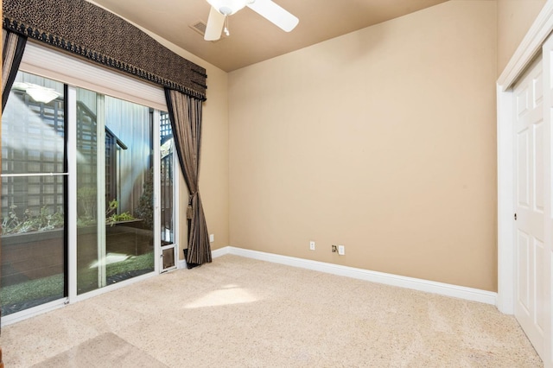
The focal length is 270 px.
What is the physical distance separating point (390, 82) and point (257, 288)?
2.73 metres

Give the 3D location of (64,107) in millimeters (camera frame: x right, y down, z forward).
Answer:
(-2016, -727, 2582)

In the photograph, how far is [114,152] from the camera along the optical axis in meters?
3.01

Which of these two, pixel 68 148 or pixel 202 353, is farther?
pixel 68 148

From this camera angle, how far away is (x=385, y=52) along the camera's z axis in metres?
3.08

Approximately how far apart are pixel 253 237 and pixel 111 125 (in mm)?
2395

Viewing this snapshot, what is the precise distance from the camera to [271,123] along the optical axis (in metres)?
3.99

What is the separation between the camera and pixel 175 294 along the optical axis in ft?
9.30

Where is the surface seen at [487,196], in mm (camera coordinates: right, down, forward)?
(2023, 120, 2602)

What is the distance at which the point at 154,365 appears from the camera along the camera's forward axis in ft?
5.70

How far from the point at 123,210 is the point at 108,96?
1.26m

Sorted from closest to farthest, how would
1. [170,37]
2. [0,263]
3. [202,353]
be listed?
1. [202,353]
2. [0,263]
3. [170,37]

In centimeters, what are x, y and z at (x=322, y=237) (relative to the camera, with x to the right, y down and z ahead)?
(60, 69, 355)

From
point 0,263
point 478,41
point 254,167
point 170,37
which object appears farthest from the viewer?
point 254,167

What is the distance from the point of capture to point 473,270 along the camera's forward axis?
2.65 m

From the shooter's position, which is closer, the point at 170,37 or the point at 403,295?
the point at 403,295

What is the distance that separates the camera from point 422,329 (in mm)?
2137

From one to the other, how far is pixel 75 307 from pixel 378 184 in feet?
10.8

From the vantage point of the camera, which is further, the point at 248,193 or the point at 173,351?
the point at 248,193

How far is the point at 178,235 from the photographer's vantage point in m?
3.68

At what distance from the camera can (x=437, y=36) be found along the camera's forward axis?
9.17 feet

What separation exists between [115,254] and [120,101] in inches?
67.5

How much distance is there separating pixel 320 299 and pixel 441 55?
2767mm
